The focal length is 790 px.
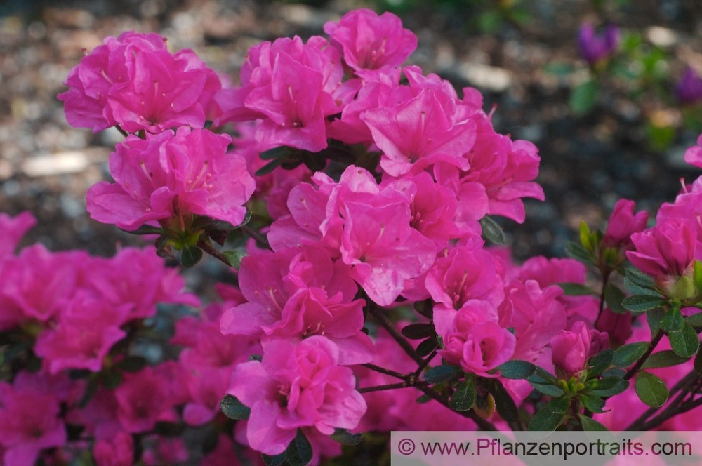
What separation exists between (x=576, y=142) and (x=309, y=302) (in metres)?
2.29

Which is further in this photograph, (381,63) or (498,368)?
(381,63)

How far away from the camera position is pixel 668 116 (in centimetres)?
308

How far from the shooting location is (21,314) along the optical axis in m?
1.44

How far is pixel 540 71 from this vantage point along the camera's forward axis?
3.29 metres

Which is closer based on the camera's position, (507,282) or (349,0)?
(507,282)

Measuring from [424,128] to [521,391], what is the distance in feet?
1.21

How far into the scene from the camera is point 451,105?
1.06 meters

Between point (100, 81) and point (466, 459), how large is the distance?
812 millimetres

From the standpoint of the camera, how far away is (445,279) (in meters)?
0.97

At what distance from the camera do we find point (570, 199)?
9.05ft

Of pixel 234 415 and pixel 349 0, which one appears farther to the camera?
pixel 349 0

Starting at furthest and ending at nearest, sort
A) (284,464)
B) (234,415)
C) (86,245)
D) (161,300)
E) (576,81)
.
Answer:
1. (576,81)
2. (86,245)
3. (161,300)
4. (284,464)
5. (234,415)

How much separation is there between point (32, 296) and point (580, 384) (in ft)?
3.23

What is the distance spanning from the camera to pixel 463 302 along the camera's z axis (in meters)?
0.98

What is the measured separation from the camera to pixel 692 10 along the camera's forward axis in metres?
3.55

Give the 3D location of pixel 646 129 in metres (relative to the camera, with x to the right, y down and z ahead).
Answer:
(1.13, -0.40, 3.02)

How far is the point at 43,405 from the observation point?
4.63ft

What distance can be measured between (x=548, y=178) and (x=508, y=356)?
2024 millimetres

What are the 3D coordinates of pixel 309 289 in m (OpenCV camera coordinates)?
(-0.05, 0.06, 0.90)

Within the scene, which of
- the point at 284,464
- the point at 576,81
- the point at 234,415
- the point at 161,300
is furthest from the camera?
the point at 576,81

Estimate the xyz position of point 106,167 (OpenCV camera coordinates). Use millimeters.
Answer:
(-823, -221, 2658)

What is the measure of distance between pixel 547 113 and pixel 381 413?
196cm
